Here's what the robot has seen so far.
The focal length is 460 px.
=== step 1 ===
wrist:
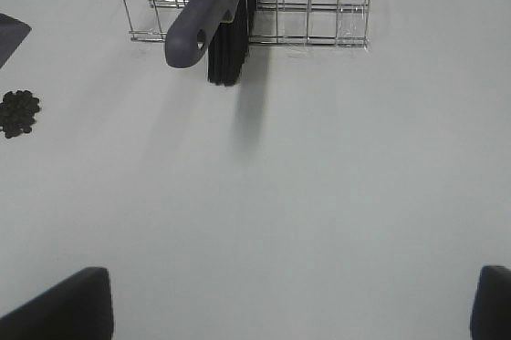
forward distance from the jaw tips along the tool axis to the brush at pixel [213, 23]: 12 in
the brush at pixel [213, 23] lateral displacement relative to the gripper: left 2 in
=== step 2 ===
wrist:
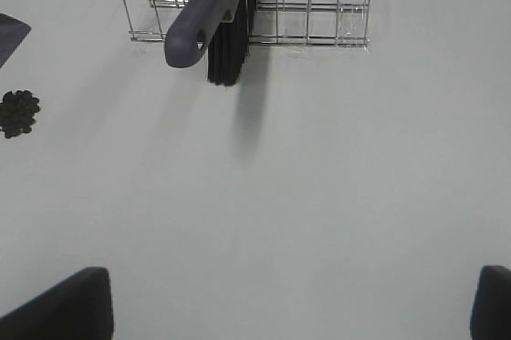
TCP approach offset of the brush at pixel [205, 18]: 11 in
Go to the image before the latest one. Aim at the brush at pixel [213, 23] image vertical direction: up
